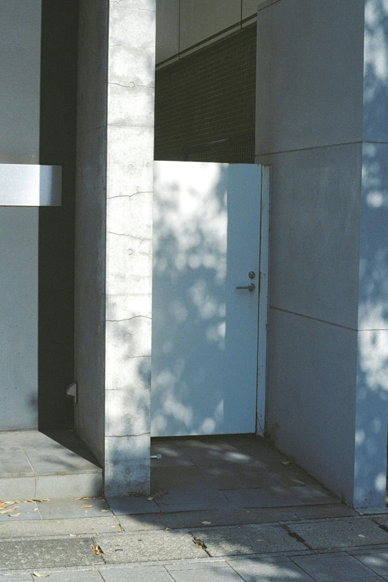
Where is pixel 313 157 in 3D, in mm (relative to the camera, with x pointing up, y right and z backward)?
(1067, 956, -6371)

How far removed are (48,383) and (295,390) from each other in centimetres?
210

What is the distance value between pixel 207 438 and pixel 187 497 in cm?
155

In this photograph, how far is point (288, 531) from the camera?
5.25 metres

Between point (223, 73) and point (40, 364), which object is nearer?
point (40, 364)

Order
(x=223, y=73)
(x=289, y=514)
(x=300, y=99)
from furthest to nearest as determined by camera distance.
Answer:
(x=223, y=73), (x=300, y=99), (x=289, y=514)

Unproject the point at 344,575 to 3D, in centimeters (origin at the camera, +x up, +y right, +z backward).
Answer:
(-165, 87, -461)

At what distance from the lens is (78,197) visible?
660cm

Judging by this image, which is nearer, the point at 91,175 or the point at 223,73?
the point at 91,175

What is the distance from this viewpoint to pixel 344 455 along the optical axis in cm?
580

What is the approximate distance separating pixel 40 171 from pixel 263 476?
3.07 metres

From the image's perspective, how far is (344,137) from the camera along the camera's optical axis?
19.1 feet

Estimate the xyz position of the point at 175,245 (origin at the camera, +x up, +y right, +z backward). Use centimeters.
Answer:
(40, -16, -699)

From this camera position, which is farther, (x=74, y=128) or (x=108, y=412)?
(x=74, y=128)

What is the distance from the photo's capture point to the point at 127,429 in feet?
18.8

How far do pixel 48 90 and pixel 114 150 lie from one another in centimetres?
139

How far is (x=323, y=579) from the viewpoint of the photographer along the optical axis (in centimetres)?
455

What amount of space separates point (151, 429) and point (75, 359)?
0.94m

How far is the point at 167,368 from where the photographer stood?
7031 millimetres

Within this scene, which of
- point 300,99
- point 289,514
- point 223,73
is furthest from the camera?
point 223,73

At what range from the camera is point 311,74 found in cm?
640

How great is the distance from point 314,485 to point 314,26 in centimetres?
363

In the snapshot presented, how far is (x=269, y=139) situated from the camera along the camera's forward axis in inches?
284
